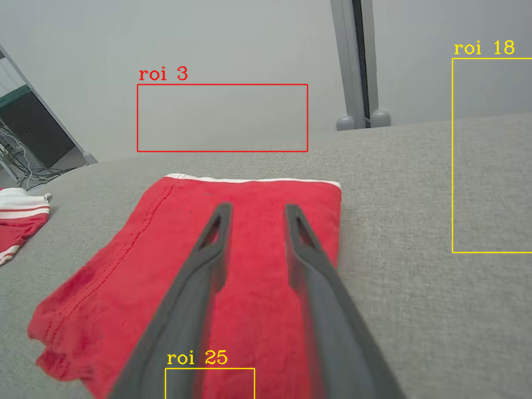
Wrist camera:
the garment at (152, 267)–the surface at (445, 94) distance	22 inches.
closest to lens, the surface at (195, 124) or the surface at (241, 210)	The surface at (241, 210).
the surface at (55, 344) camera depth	5 inches.
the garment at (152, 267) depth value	6 inches.
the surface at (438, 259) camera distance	6 inches.
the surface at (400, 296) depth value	6 inches.
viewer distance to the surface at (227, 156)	14 inches.
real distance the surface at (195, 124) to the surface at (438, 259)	27 inches.
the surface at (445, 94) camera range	19 inches.
